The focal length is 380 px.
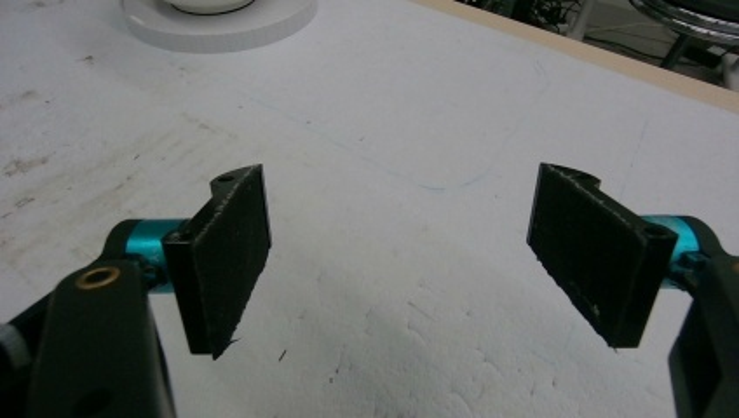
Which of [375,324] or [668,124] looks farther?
[668,124]

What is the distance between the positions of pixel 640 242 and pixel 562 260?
0.024 metres

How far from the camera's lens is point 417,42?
315 mm

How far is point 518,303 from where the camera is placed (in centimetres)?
17.0

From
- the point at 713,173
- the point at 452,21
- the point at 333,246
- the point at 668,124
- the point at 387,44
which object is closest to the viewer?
the point at 333,246

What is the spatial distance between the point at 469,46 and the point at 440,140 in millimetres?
125

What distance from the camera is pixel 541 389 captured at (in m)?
0.148

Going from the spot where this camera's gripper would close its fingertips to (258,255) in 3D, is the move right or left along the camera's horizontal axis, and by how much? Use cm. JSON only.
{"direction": "left", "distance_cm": 3.9}

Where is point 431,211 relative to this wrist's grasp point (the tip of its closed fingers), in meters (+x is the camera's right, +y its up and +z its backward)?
(0.024, 0.005, -0.090)

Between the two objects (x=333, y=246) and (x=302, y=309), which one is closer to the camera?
(x=302, y=309)

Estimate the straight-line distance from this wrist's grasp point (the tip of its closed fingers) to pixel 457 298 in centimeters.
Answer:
7.5

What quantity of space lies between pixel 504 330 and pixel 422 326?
0.116 feet

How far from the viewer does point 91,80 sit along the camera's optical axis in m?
0.269

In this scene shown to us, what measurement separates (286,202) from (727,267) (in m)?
0.174

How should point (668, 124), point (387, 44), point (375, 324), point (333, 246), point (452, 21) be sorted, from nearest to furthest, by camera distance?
point (375, 324)
point (333, 246)
point (668, 124)
point (387, 44)
point (452, 21)

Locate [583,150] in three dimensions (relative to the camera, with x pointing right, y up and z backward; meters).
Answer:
(0.134, 0.036, -0.236)

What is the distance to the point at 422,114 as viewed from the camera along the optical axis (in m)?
0.255

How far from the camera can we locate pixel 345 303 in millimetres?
168

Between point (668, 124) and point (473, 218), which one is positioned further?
point (668, 124)

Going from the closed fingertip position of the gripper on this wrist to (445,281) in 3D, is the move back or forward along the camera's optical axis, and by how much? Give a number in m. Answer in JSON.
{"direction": "forward", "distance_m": 0.065}

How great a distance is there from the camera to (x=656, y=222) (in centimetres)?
8.3

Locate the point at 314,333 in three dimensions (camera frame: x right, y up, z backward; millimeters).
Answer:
(-23, -53, -160)

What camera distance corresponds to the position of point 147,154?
8.82 inches

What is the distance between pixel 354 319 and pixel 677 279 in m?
0.116

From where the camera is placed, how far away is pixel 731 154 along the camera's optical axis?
239 mm

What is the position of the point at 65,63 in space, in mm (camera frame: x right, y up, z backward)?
(-228, 109, -282)

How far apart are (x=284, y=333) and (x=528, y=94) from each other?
0.763ft
